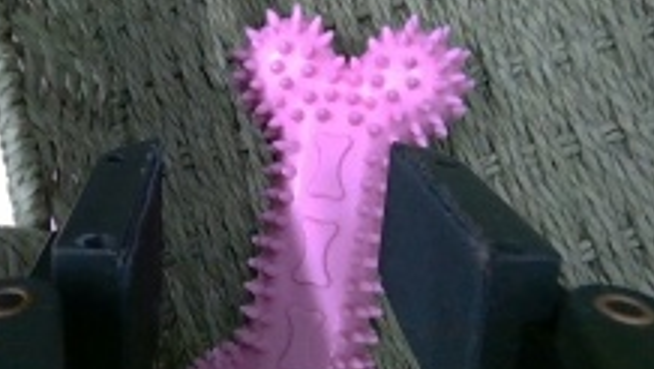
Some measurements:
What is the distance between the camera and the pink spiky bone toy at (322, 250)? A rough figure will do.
16 centimeters
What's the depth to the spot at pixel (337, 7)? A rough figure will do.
19 centimeters
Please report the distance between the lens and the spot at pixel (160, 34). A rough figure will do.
19 centimeters
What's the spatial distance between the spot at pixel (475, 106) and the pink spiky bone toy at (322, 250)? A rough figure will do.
6 centimeters
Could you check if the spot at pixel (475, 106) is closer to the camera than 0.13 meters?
no
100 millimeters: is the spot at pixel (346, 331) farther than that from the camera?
yes
